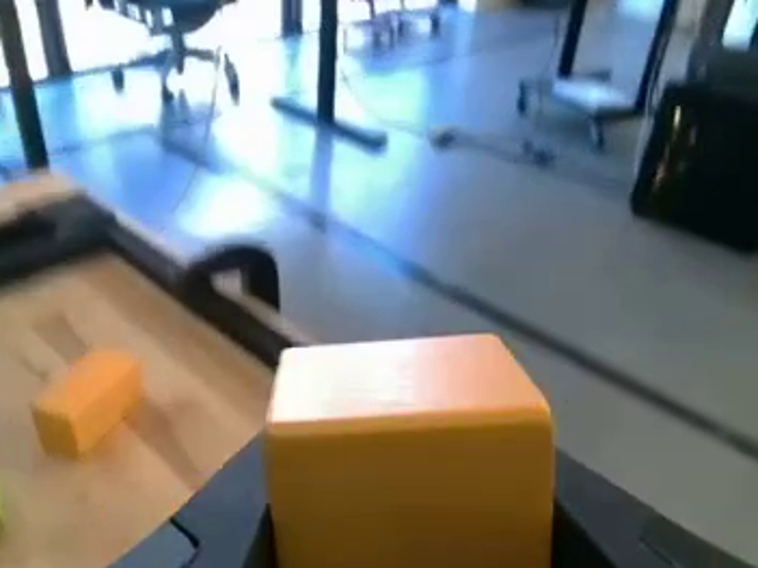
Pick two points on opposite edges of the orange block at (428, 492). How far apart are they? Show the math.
Actual size: about 3.1 cm
Edges: (270, 500), (553, 486)
Size in pixels = sqrt((553 - 270)^2 + (500 - 486)^2) = 283 px
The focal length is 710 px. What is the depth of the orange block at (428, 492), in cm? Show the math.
Depth = focal length * actual size / size in pixels = 710 * 3.1 / 283 = 7.8 cm
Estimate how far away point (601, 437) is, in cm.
171.2
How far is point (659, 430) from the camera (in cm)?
174.5
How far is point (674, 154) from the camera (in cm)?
253.9
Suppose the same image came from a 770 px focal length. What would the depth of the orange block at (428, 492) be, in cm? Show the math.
Depth = focal length * actual size / size in pixels = 770 * 3.1 / 283 = 8.4 cm
